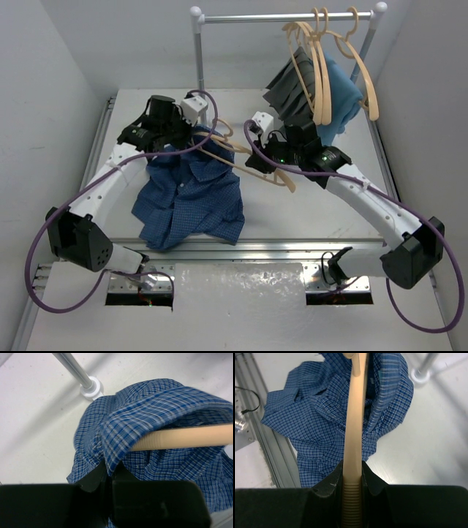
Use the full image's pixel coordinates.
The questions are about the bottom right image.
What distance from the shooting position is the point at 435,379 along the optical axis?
0.43 metres

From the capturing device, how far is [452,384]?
1.404 feet

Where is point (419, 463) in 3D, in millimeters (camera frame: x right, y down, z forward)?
(185, 57, 385)

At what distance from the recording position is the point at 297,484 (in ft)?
1.34

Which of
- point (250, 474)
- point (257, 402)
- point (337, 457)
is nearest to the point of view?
point (337, 457)

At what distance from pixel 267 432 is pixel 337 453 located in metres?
0.25

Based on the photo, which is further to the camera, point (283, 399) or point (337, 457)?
point (283, 399)

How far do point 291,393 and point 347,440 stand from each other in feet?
1.24

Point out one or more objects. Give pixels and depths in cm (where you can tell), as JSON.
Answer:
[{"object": "shirt", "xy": [319, 422], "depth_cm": 37.9}, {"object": "pale tan hanger", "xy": [353, 426]}]

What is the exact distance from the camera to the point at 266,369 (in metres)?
0.50

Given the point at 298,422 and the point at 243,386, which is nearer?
the point at 298,422

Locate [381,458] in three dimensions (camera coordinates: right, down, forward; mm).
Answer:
(83, 46, 396)

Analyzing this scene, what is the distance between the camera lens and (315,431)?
0.38 meters

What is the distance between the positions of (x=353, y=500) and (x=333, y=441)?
0.921 feet

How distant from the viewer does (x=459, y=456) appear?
1.246 ft

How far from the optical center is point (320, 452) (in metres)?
0.37

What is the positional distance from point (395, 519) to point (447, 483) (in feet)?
1.39

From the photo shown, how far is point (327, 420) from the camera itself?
0.38 meters
